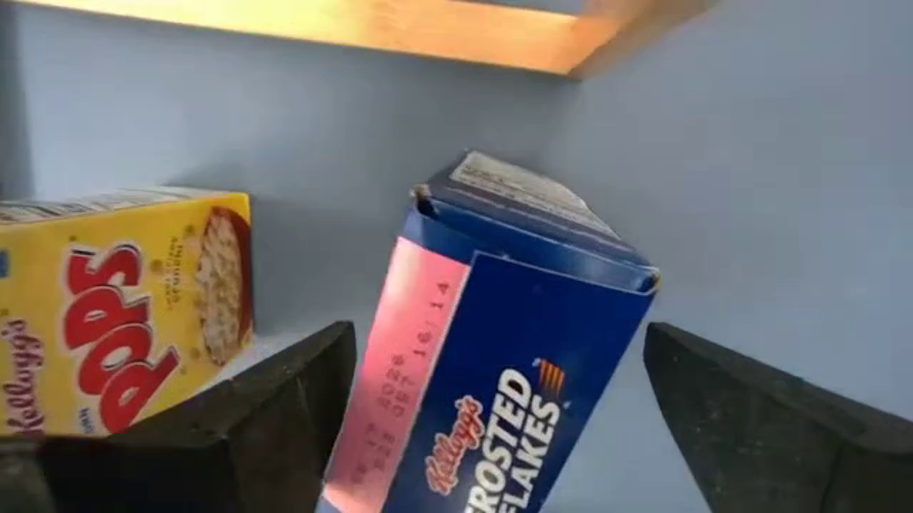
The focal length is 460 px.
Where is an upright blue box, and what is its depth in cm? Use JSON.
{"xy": [498, 372], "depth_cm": 7.2}
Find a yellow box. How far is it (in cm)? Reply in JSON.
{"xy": [116, 308], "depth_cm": 13.3}
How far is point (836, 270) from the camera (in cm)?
18.0
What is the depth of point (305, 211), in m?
0.20
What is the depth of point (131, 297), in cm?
13.8
